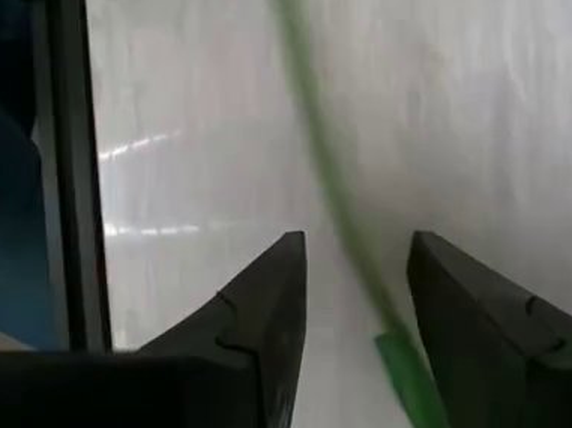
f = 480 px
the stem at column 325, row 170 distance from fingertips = 2 cm.
